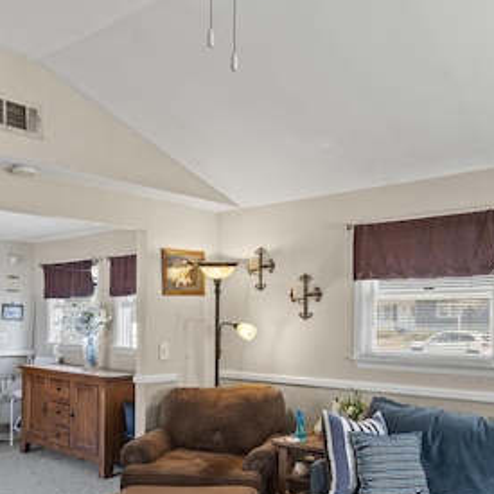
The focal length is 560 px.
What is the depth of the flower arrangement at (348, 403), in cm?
367.4
